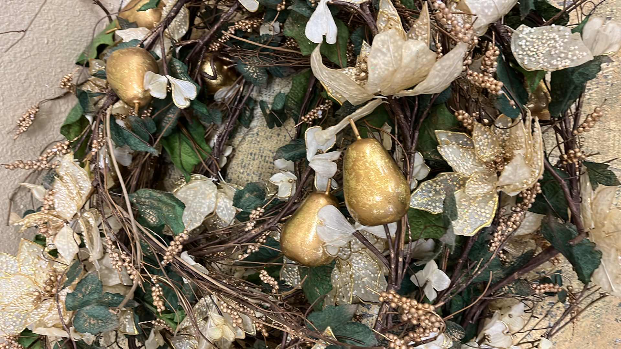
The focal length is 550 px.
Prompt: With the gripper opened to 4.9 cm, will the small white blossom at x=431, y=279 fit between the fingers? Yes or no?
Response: Yes

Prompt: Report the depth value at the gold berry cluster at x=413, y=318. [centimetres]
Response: Around 46.4 cm

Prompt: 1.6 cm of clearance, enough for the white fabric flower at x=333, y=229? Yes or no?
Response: No

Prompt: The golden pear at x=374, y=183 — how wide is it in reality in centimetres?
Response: Around 5.3 cm

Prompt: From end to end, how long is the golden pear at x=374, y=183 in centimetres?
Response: Around 9.0 cm

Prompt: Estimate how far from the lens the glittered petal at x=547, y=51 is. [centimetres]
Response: Around 47.3 cm

